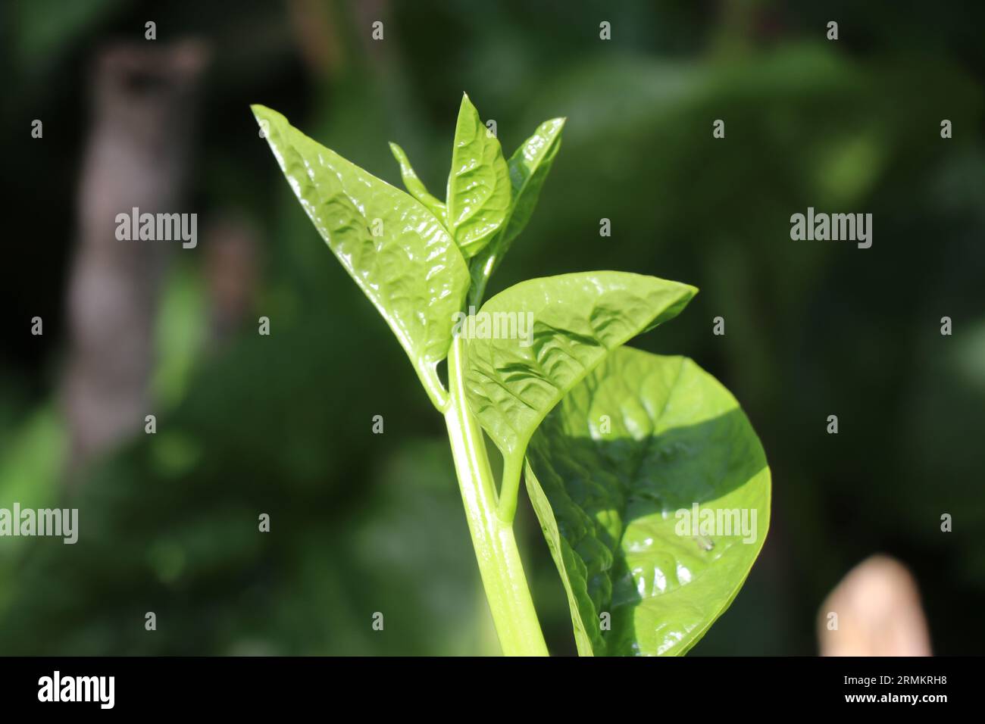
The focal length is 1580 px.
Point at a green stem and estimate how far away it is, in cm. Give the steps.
Pixel: (489, 527)
Endpoints: (453, 341), (524, 654)
Apparent size = sqrt((524 - 453)**2 + (654 - 341)**2) = 321 px
Actual size ~ 6.5 cm
Distance from the camera = focal length * actual size / apparent size = 1580 * 6.5 / 321 = 32.0 cm
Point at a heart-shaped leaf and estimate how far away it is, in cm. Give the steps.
Pixel: (650, 503)
Endpoints: (647, 353), (650, 654)
Apparent size = sqrt((650 - 647)**2 + (654 - 353)**2) = 301 px
Actual size ~ 7.3 cm
Distance from the camera = focal length * actual size / apparent size = 1580 * 7.3 / 301 = 38.3 cm
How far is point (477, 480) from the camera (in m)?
0.324
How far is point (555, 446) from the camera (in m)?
0.374
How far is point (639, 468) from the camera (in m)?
0.398
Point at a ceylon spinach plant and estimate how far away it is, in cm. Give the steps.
Pixel: (552, 395)
Endpoints: (265, 107), (714, 619)
Apparent size = sqrt((714 - 265)**2 + (619 - 107)**2) = 681 px
Actual size ~ 15.1 cm
Distance from the camera = focal length * actual size / apparent size = 1580 * 15.1 / 681 = 35.0 cm
